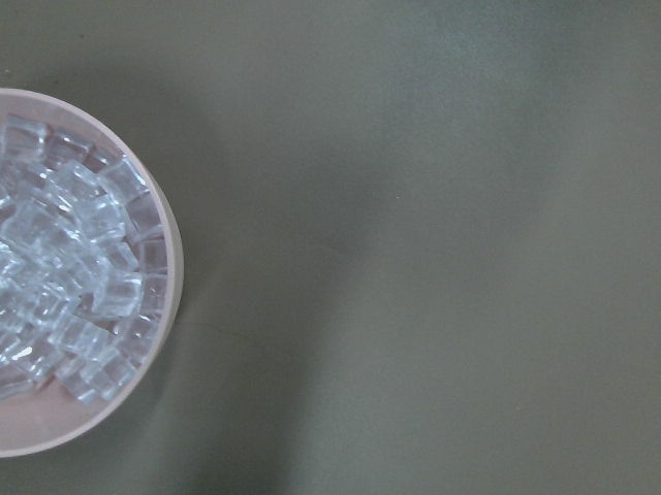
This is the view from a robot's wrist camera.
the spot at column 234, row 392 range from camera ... 35.0 cm
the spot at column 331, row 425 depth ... 34.7 cm
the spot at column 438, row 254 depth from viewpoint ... 34.7 cm
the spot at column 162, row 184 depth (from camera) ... 35.4 cm
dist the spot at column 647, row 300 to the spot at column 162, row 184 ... 36.2 cm
